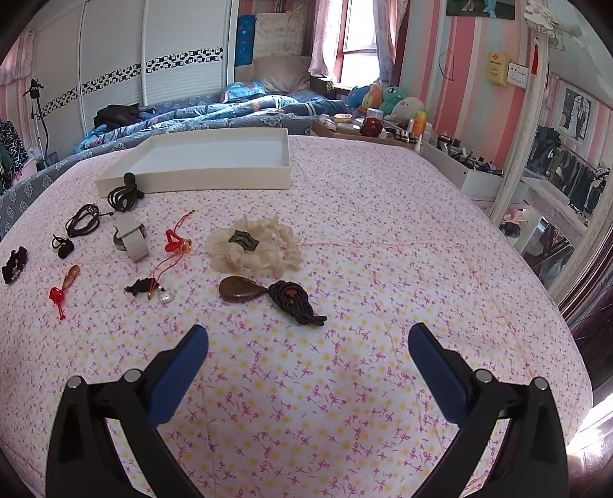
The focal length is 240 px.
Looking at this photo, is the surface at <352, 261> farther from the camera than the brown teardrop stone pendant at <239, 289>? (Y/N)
Y
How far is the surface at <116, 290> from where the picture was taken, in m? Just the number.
0.172
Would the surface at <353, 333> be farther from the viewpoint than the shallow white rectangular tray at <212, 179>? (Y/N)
N
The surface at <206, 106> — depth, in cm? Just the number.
134.6
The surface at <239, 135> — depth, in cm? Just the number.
47.7
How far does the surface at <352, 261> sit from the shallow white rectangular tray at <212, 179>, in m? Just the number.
0.216
